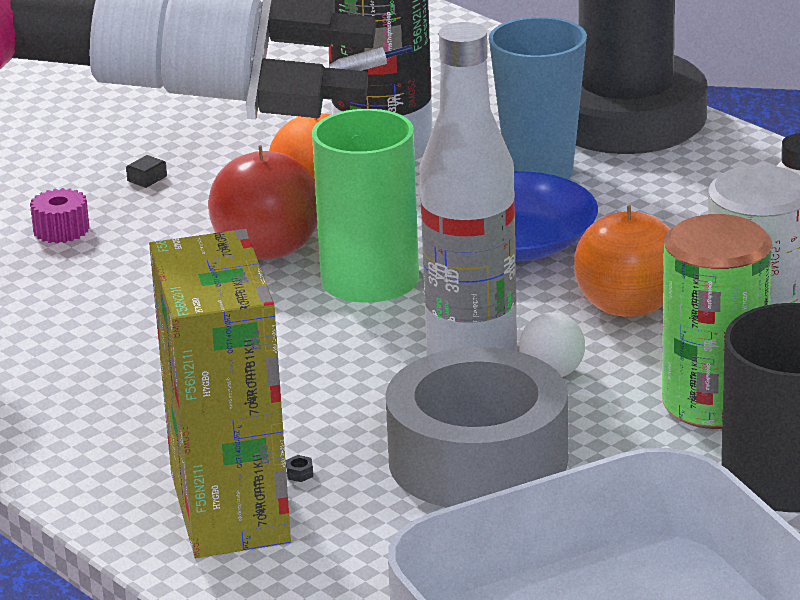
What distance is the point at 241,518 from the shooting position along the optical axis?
1574 millimetres

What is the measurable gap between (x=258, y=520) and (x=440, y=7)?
79.8 centimetres

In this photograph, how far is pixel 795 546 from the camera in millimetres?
1473

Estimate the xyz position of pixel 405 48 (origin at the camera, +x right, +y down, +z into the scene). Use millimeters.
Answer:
(3, -154, 1639)

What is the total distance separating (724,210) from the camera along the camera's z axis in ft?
5.54

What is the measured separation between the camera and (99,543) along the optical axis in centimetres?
159.8

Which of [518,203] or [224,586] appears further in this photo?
[518,203]

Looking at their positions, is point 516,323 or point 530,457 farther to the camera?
point 516,323

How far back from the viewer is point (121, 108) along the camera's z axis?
212.1 centimetres

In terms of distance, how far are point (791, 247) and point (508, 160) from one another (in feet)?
0.61

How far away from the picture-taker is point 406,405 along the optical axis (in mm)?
1629

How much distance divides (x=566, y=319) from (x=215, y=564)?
0.984ft

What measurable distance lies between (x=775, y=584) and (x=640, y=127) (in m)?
0.58

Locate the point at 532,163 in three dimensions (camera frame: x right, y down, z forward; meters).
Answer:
(0.097, -0.100, 1.966)

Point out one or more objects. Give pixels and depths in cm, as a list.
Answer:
- plug (368, 59): 163.3 cm

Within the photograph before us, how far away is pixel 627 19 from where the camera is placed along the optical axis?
1988mm

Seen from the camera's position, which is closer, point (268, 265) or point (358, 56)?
point (358, 56)

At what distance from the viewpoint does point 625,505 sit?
156.4 cm
